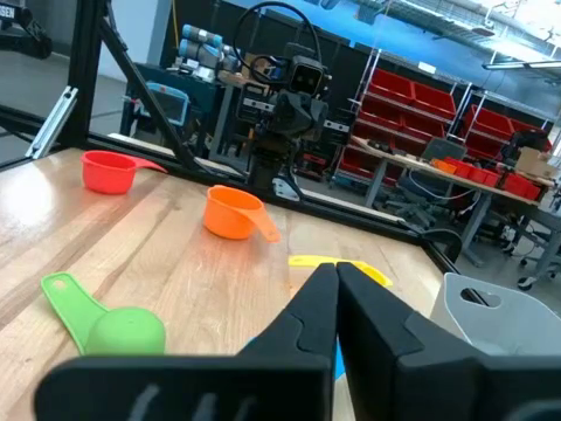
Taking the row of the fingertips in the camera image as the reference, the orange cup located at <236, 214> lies above it.
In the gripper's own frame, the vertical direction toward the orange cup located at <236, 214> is down.
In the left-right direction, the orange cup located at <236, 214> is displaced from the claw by 9.3 cm left.
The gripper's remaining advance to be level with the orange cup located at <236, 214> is 39.1 cm.
